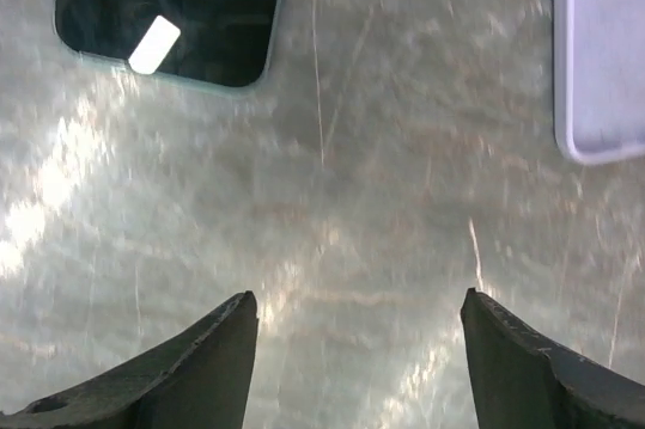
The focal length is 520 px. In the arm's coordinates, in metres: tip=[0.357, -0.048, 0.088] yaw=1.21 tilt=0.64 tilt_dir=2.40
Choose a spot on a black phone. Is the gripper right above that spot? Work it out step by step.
Black phone: pixel (166, 12)
Going straight down, the gripper lands at: (313, 235)
Error right in the image ≈ -0.051 m
Error up in the image ≈ 0.086 m
Image right, in the arm's axes = (cos(yaw), sin(yaw)) = (cos(1.21), sin(1.21)) = (0.353, 0.936)
Image up, in the arm's axes = (-sin(yaw), cos(yaw)) = (-0.936, 0.353)
Move = error right · image right + error up · image up = -0.051 · (0.353, 0.936) + 0.086 · (-0.936, 0.353) = (-0.098, -0.017) m
Target = tip + move = (0.357, -0.048) + (-0.098, -0.017) = (0.259, -0.065) m
Length of the move = √((-0.098)² + (-0.017)²) = 0.099 m
Lined up (within 0.02 m)? 0.099 ≥ 0.02, so no
